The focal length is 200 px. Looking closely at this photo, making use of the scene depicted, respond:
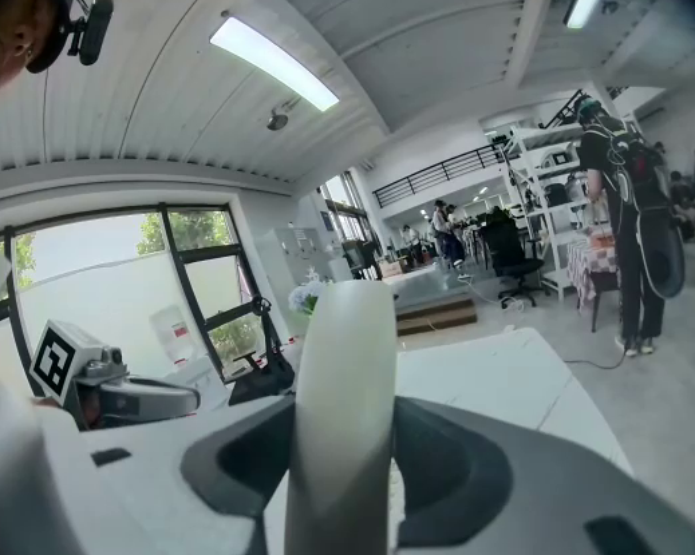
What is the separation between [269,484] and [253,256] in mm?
2909

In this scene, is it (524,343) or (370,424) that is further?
(524,343)

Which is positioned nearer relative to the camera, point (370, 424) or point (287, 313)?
point (370, 424)

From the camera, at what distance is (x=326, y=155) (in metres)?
3.09

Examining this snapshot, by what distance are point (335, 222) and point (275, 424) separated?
4.84 m

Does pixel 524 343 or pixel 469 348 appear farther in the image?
pixel 469 348

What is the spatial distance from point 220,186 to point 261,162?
67.9 cm

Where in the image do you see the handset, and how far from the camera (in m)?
[344,415], 0.069 m

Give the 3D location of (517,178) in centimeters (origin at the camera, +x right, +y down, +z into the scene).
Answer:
(230.2, -142.8, 219.8)

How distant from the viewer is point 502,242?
7.436 feet

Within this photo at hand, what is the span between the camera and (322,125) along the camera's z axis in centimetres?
230.1

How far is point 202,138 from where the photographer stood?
1661mm

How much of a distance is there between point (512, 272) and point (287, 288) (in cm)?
276.5

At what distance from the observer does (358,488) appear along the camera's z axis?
57 millimetres

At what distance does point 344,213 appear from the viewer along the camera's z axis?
16.070 feet

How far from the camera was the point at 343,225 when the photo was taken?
15.855ft

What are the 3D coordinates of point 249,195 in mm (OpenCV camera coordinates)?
(-1417, -1221, 2749)

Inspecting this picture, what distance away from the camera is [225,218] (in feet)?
8.65
